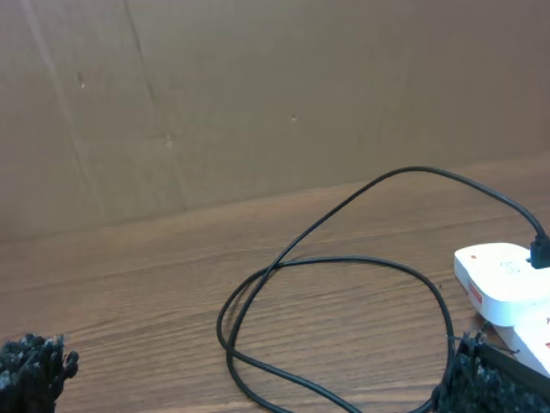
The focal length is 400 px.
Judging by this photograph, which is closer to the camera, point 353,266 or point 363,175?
point 353,266

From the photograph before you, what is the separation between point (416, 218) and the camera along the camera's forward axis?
49.7 centimetres

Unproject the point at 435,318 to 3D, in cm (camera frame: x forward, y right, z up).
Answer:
(34.5, 13.6, -9.5)

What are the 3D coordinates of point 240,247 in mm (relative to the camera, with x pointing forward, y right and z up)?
(515, -44, -52)

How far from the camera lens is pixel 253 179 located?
632 millimetres

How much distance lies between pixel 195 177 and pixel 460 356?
1.873 ft

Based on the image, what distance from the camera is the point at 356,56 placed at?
55.4 centimetres

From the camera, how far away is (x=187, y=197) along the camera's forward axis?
0.65m

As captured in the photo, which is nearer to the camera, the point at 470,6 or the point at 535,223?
the point at 535,223

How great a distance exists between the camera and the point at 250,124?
1.955 feet

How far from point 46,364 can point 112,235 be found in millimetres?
578

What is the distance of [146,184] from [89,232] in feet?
0.42

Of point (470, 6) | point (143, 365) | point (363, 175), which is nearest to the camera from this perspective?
point (143, 365)

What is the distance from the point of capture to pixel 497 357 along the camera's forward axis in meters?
0.08

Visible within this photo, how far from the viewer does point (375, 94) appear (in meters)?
0.58

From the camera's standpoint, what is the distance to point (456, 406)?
0.09 m

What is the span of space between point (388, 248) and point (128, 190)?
41.8cm

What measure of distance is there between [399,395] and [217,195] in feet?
1.41

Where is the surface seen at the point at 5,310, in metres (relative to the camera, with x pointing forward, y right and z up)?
(0.484, -0.336, -0.130)

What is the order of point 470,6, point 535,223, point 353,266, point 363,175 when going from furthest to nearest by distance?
point 363,175 → point 470,6 → point 353,266 → point 535,223

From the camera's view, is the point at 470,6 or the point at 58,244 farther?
the point at 58,244

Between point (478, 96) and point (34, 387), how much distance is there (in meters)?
0.63

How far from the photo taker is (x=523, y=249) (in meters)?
0.33
